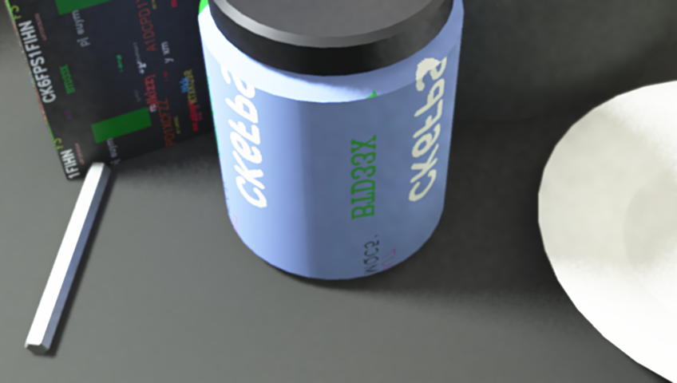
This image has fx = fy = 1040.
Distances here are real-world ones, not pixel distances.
The straight-line distance between pixel (607, 317) and pixel (339, 179) is 102 mm.
Pixel (607, 317) appears at a camera distance of 344 mm.
The range from the camera to pixel (339, 179) is 324 mm.
From the lens, pixel (235, 211) is about 368 mm away.
The estimated depth of pixel (671, 8) from the camera is 414 mm.
Pixel (172, 229) is at a depth of 389 mm.
Pixel (305, 76) has a depth from the camera of 298 mm.
